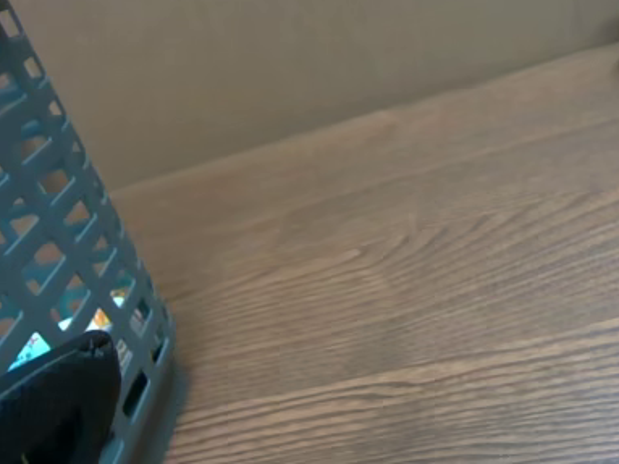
[request] fingertips to the grey plastic basket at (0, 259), forward component along the gripper's axis only, in millimeters?
[reply] 100 millimetres or so.
[request] What lateral correction lines the TCP up with the grey plastic basket, in millimeters?
[reply] My estimate is 152 millimetres to the left.
